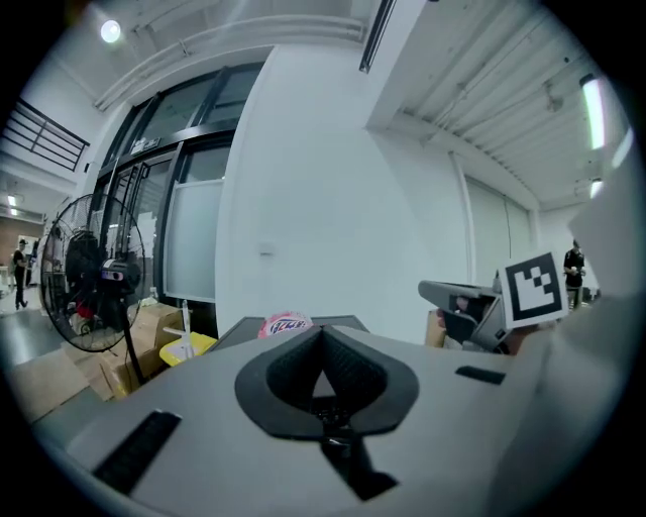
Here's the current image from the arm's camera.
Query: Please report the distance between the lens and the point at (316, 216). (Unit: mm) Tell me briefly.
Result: The point at (316, 216) is at a depth of 1063 mm.
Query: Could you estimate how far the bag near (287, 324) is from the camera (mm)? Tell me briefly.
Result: The distance between the lens and the bag near (287, 324) is 543 mm.
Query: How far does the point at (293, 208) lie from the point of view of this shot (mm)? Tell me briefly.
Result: Relative to the camera, the point at (293, 208) sits at a depth of 1047 mm.
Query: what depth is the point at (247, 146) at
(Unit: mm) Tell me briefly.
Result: The point at (247, 146) appears at a camera distance of 1022 mm.
